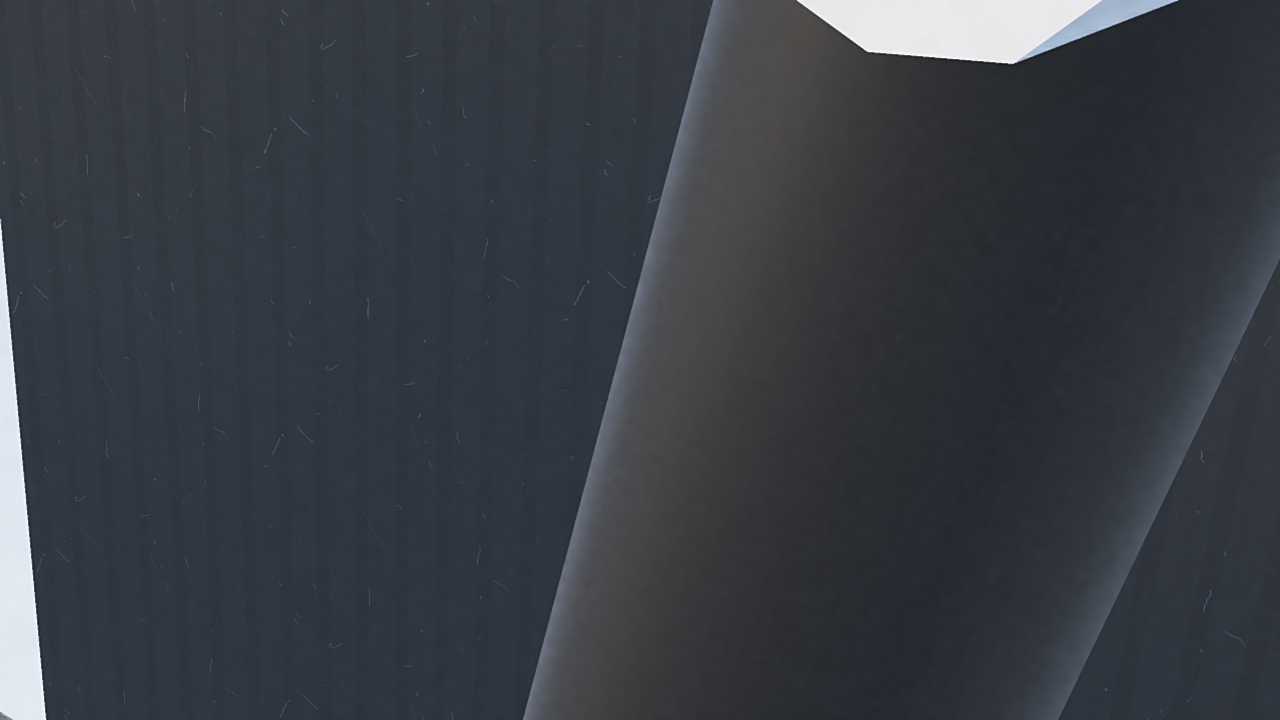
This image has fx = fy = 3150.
**Question:** Camera distance of point (282,649)? Use centimetres. Answer in JSON.
**Answer:** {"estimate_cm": 142.3}

**Question:** Determine whether point (956,630) is positioned farther from the camera than point (1177,82). Answer in JSON.
**Answer:** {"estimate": true}

**Question:** Point (486,504) is how far from the camera? Use centimetres. Answer in JSON.
**Answer:** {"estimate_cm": 128.1}

